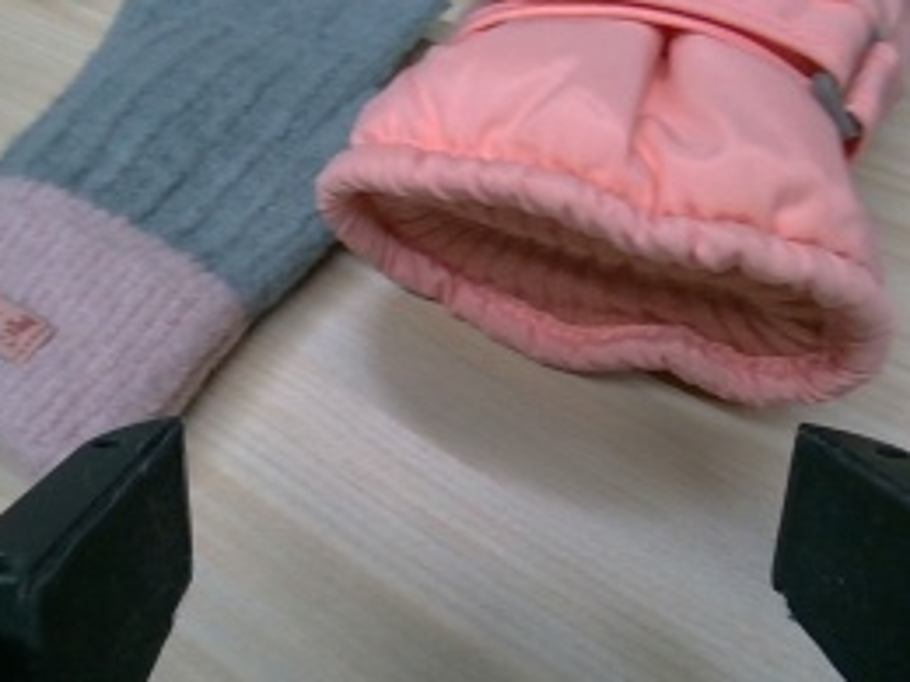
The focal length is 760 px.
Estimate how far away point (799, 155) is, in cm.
11.0
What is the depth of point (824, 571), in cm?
8.3
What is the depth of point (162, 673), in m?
0.133
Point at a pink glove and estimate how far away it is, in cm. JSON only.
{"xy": [586, 180], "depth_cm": 11.1}
